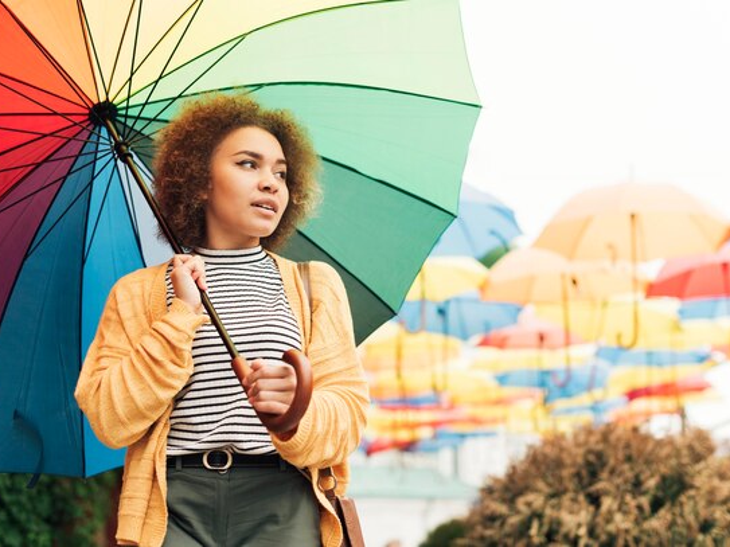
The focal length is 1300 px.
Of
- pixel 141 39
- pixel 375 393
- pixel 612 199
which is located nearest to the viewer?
pixel 141 39

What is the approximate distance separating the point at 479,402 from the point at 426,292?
33.4 ft

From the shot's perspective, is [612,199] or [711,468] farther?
[612,199]

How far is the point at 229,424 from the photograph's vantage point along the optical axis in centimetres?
296

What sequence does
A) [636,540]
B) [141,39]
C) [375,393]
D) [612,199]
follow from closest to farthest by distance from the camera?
[141,39] < [636,540] < [612,199] < [375,393]

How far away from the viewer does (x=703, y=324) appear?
1737cm

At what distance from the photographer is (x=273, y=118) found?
3.39m

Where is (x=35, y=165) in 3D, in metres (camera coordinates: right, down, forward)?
(-0.94, -0.31, 3.73)

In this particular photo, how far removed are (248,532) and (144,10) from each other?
1.46 meters

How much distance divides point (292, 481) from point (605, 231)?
30.6ft

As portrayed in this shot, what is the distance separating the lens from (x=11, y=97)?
141 inches

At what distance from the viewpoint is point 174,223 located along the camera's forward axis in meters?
3.35

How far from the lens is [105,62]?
3.50 metres

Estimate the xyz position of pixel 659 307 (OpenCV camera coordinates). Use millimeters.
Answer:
(3758, 429, 16570)

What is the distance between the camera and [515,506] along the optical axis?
8.45 metres

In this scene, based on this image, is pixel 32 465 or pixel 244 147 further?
pixel 32 465

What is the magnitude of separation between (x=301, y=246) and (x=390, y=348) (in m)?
14.1

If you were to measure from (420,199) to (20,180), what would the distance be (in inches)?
46.6

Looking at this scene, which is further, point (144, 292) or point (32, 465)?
point (32, 465)

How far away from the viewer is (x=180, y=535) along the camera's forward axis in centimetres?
291

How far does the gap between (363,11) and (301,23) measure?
0.19 metres

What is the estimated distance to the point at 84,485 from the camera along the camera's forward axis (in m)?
8.17

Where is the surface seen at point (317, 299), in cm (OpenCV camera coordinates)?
(-12, 6, 323)
